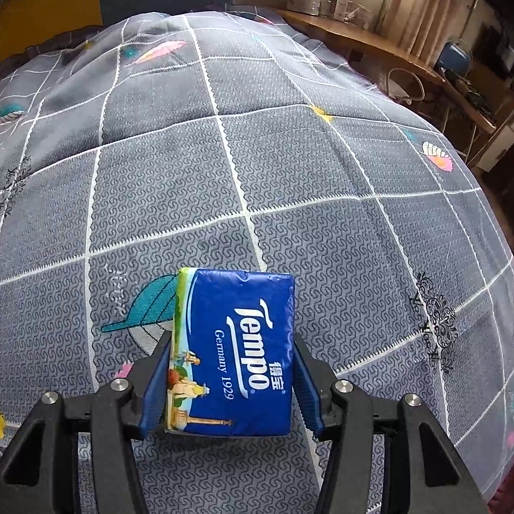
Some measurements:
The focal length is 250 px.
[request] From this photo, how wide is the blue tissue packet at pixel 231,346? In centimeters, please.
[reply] ~4.8 cm
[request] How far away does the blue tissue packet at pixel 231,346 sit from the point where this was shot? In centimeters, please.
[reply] ~9.2 cm
